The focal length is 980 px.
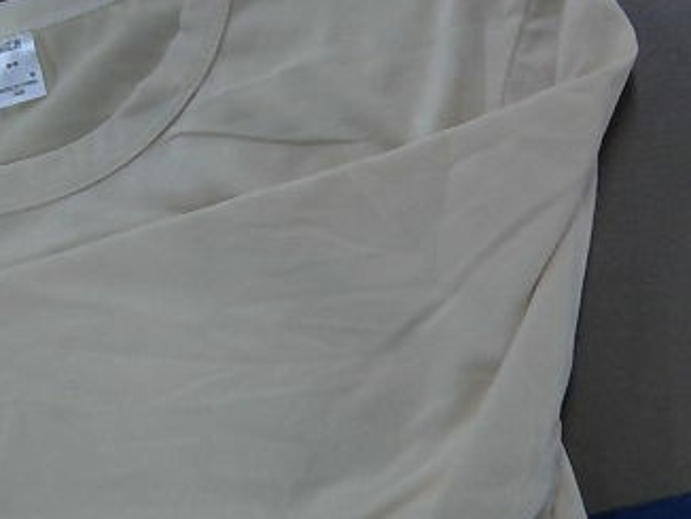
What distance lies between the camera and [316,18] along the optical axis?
1.139 ft

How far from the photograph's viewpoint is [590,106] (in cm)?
29.5

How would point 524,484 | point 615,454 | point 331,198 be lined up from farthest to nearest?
point 331,198, point 615,454, point 524,484

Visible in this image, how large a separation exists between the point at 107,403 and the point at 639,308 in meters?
0.186

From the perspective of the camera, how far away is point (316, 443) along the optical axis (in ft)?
1.080

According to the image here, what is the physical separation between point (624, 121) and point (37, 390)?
0.743 ft

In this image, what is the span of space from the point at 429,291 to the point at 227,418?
0.270 feet

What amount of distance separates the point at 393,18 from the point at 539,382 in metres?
0.136

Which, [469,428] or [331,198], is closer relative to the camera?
[469,428]

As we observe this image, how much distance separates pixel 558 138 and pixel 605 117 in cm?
1.6

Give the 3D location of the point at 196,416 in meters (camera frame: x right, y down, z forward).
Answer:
(-0.050, 0.054, 0.345)

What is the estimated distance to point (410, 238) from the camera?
0.325 meters

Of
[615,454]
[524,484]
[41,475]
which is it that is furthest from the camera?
[41,475]

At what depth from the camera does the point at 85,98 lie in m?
0.372

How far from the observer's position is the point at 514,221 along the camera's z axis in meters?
0.306

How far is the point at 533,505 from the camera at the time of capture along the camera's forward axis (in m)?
0.288

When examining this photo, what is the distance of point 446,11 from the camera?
332 mm

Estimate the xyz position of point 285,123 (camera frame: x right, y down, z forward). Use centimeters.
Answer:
(-2.1, -4.8, 34.7)

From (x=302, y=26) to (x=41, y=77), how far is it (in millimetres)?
102

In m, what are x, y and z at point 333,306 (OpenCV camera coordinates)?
(-0.004, 0.016, 0.333)

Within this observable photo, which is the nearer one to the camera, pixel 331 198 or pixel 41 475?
pixel 331 198

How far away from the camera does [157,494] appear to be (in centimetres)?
34.5

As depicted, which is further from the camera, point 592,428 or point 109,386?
point 109,386
